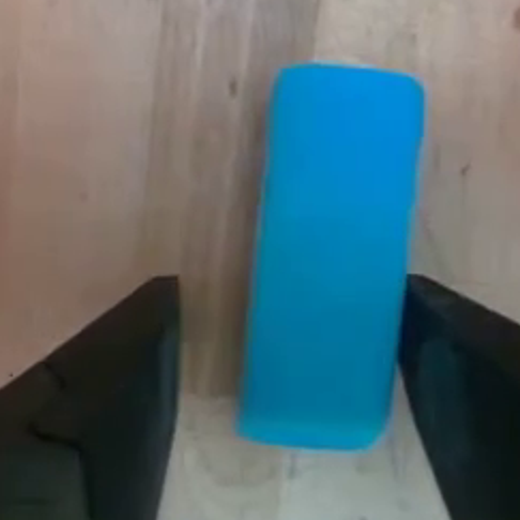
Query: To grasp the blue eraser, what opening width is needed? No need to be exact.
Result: Approx. 2 centimeters.
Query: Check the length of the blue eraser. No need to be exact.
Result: Approx. 5 centimeters.
